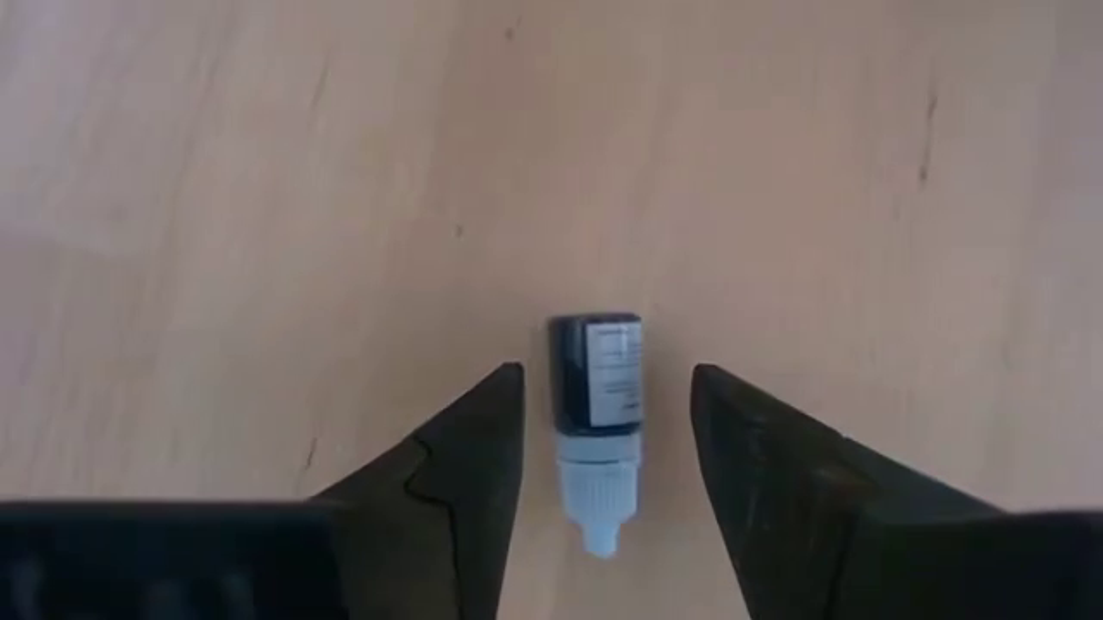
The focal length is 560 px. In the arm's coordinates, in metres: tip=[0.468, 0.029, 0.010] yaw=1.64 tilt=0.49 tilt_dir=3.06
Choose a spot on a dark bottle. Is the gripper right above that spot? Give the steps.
Dark bottle: pixel (593, 388)
Going straight down, the gripper lands at: (604, 405)
Error right in the picture ≈ -0.003 m
Error up in the picture ≈ 0.003 m
Picture right, in the arm's axes = (cos(yaw), sin(yaw)) = (cos(1.64), sin(1.64)) = (-0.069, 0.998)
Picture up, in the arm's axes = (-sin(yaw), cos(yaw)) = (-0.998, -0.069)
Move = error right * picture right + error up * picture up = -0.003 * (-0.069, 0.998) + 0.003 * (-0.998, -0.069) = (-0.003, -0.003) m
Goal = tip + move = (0.468, 0.029) + (-0.003, -0.003) = (0.465, 0.026) m
Length of the move = sqrt((-0.003)^2 + (-0.003)^2) = 0.004 m
Lined up (within 0.02 m)? 0.004 < 0.02, so yes
